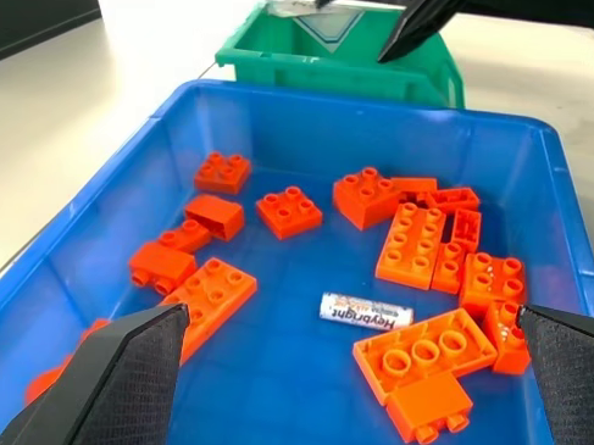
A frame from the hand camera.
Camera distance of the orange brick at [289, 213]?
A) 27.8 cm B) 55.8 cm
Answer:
A) 27.8 cm
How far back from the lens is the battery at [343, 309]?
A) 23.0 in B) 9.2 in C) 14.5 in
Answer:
B) 9.2 in
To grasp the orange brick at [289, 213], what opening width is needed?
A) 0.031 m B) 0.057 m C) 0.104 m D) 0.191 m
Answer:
A) 0.031 m
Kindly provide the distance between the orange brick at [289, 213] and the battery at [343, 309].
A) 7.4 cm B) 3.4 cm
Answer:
A) 7.4 cm
